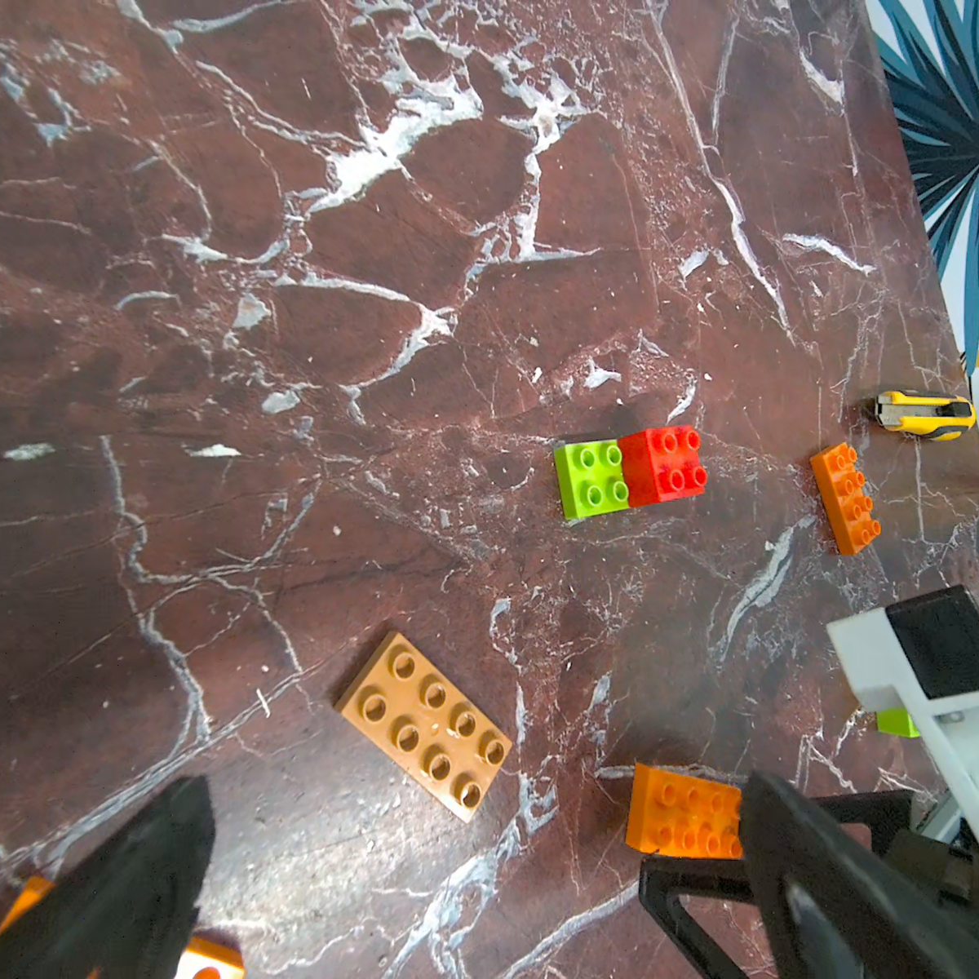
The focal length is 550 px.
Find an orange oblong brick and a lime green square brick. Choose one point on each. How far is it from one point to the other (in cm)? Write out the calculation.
Orange oblong brick: pixel (838, 477), depth ~ 35.9 cm
Lime green square brick: pixel (593, 487), depth ~ 24.7 cm
Offset in the image plane ~ 18.5 cm
Depth offset = 35.9 - 24.7 = 11.2 cm
Total distance = sqrt(offset in the image plane**2 + depth offset**2) = sqrt(18.5**2 + 11.2**2) = 21.6 cm
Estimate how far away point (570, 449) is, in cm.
25.0
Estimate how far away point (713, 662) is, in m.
0.289
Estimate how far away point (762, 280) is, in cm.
36.5
